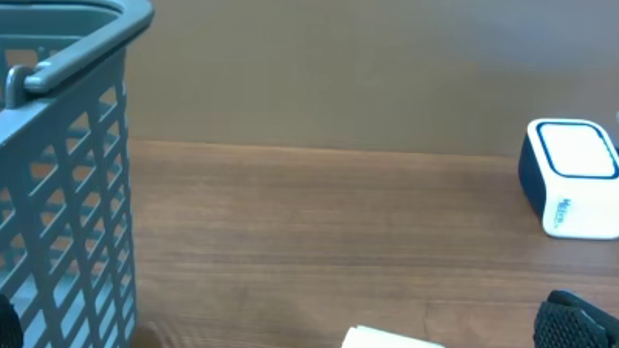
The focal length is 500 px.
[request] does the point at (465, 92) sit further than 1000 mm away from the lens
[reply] nope
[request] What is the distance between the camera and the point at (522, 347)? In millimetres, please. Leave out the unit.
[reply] 434
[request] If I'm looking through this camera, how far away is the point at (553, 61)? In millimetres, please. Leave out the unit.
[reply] 627
